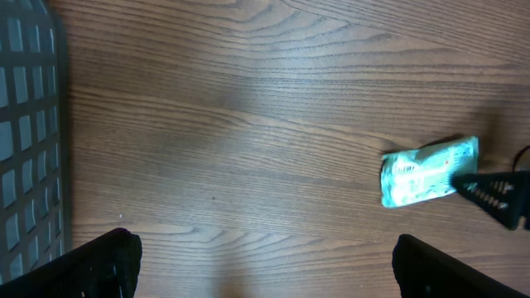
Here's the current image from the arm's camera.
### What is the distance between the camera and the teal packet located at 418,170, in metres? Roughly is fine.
0.35 metres

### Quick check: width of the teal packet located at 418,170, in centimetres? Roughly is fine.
7 centimetres

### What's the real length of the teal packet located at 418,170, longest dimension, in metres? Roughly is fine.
0.13 metres

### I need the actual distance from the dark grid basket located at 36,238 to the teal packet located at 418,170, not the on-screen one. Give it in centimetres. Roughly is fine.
42 centimetres

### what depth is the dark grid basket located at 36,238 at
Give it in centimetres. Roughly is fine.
24 centimetres

